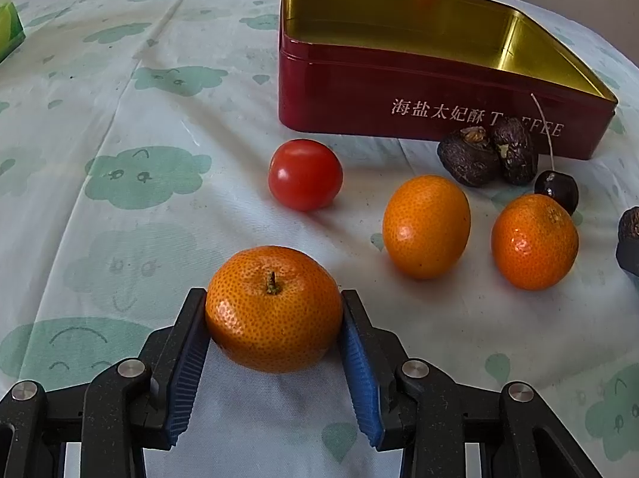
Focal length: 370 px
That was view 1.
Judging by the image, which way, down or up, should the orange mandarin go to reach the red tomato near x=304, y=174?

Up

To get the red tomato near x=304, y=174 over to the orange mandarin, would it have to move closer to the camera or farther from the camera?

Closer

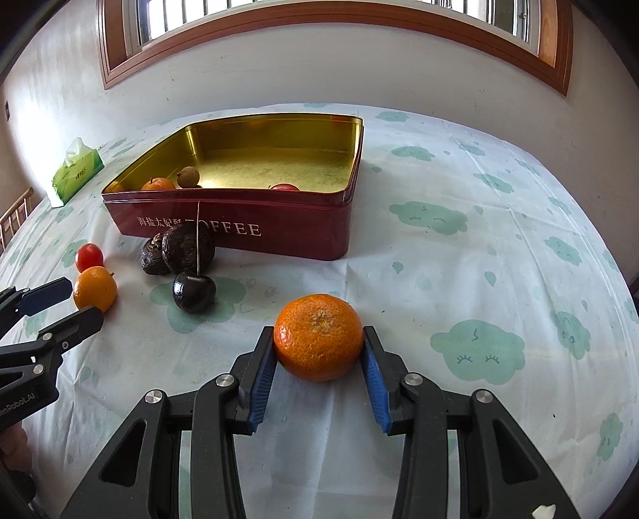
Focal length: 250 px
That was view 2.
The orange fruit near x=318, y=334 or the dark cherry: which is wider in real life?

The orange fruit

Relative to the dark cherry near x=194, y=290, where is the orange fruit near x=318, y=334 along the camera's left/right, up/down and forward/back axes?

Right by 7.1 centimeters, down by 1.4 centimeters, back by 2.9 centimeters

